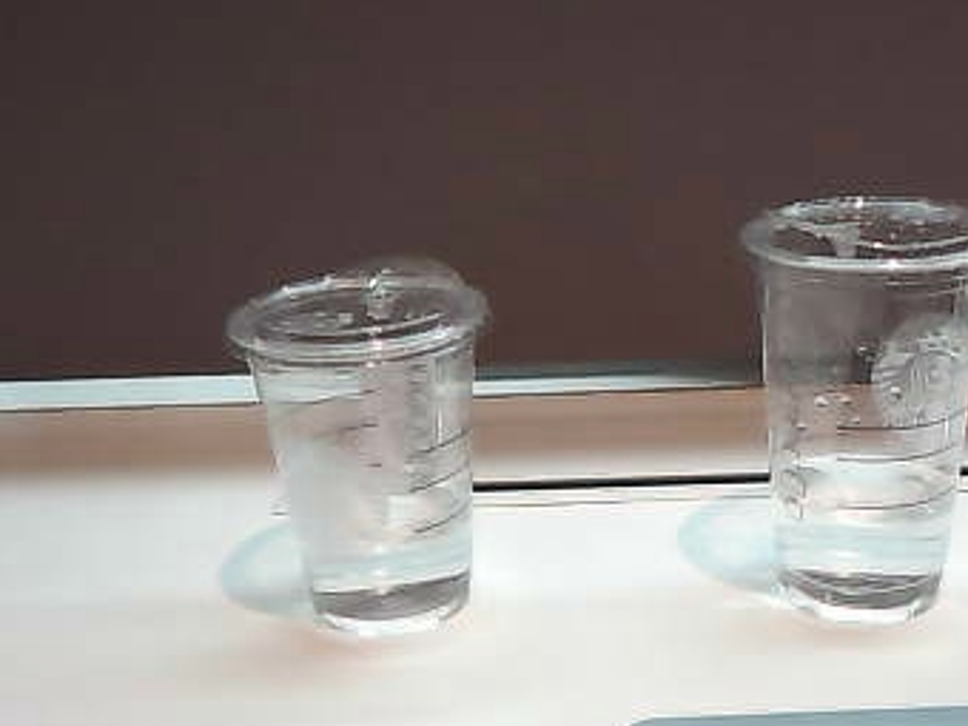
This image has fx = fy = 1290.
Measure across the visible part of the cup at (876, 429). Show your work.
Real size ≈ 16.0 cm
Edge pixels: (876, 197), (876, 619)
Size in pixels = 619 − 197 = 422 px
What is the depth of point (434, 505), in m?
0.490
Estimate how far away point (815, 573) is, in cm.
49.4
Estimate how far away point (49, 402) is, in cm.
75.6
